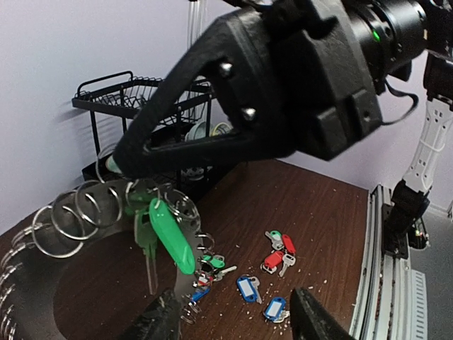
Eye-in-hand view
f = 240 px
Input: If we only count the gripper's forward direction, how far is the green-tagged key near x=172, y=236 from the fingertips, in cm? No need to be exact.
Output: 3 cm
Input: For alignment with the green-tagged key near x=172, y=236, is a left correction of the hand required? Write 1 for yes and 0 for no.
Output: 1
